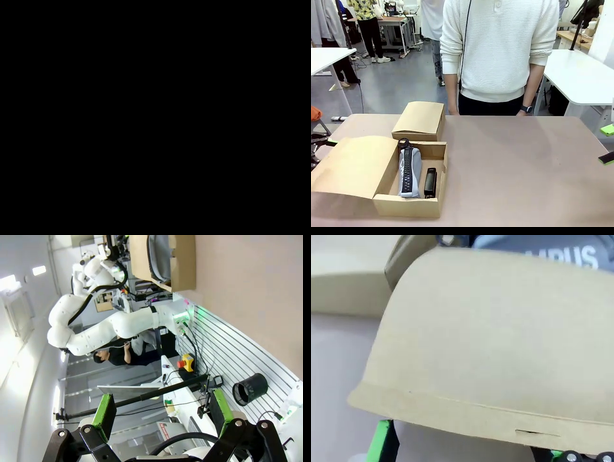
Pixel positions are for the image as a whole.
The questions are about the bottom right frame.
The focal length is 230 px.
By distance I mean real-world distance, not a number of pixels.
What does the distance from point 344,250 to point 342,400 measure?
0.678 feet

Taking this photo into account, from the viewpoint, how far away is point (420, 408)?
12.5cm

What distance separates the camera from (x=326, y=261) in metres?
0.274

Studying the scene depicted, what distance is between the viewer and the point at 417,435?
22.7 cm

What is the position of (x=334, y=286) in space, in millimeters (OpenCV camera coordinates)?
(-174, -87, 281)

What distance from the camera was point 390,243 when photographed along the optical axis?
0.270 metres

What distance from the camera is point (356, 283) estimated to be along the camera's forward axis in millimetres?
268

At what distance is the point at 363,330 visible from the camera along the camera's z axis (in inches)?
12.56

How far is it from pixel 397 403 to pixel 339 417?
0.564 feet

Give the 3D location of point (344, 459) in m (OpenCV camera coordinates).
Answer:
(-0.130, 0.122, 0.217)

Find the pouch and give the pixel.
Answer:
[546, 243]

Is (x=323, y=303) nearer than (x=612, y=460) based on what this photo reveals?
No

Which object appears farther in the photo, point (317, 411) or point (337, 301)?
point (337, 301)

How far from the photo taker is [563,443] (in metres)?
0.105

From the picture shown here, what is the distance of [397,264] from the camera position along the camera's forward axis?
27.1cm

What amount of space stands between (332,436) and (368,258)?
0.725 ft

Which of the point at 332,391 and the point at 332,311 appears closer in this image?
the point at 332,391

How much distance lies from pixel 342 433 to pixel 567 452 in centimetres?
24.0
